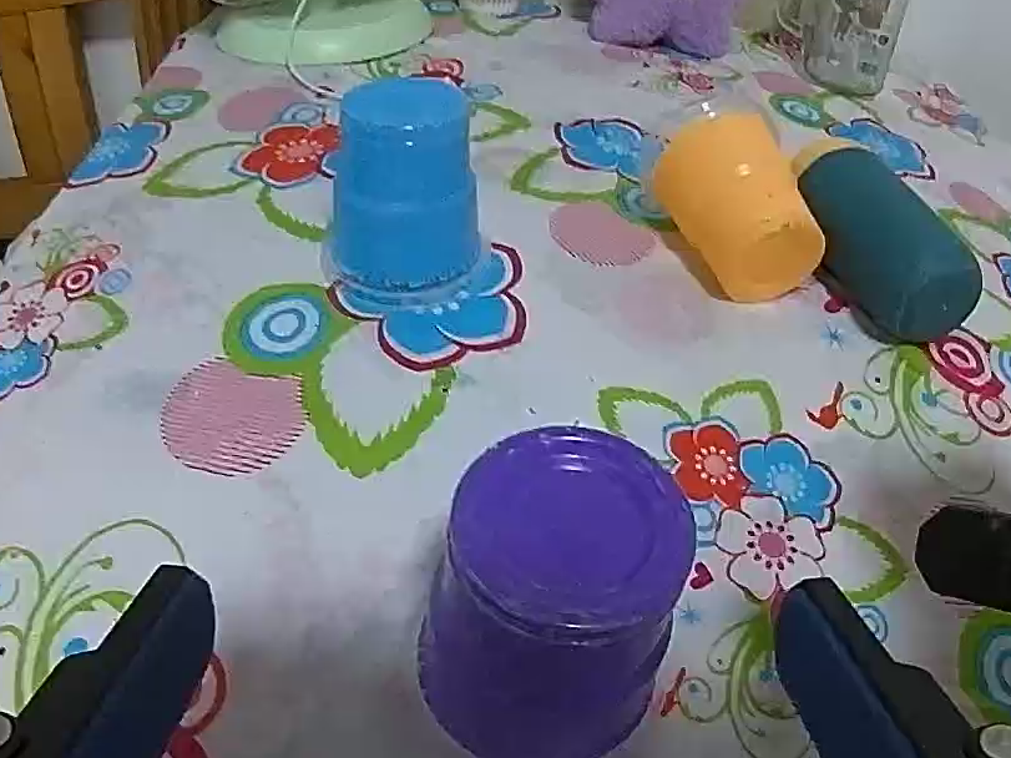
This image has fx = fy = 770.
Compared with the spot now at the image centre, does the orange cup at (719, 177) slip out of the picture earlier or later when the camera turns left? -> Earlier.
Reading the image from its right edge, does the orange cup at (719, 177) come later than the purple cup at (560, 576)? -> No.
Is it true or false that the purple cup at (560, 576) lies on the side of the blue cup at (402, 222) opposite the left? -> True.
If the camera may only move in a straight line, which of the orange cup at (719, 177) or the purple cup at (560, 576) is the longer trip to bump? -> The orange cup.
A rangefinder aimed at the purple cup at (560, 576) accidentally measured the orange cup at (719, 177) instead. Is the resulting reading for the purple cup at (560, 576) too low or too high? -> Too high.
